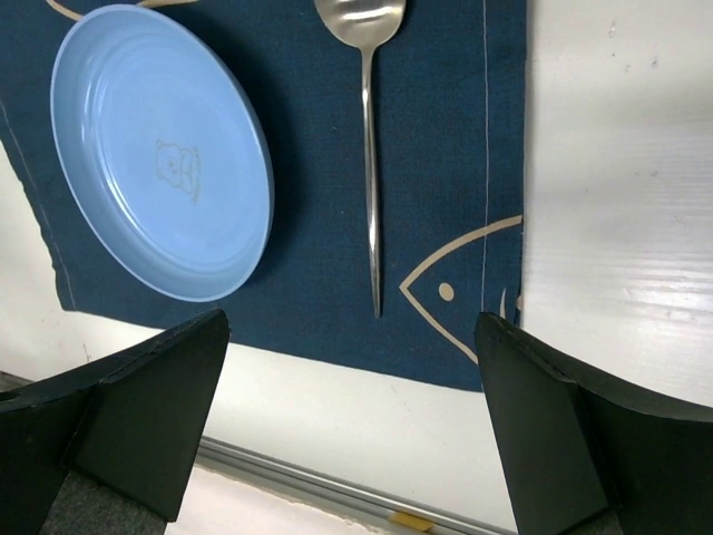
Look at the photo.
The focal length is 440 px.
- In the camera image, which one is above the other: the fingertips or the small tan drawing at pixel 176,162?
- In the camera image, the small tan drawing at pixel 176,162 is above the fingertips.
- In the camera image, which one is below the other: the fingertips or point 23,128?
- In the camera image, the fingertips are below point 23,128.
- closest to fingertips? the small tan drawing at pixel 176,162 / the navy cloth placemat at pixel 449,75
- Between the small tan drawing at pixel 176,162 and the navy cloth placemat at pixel 449,75, the end effector is closest to the navy cloth placemat.
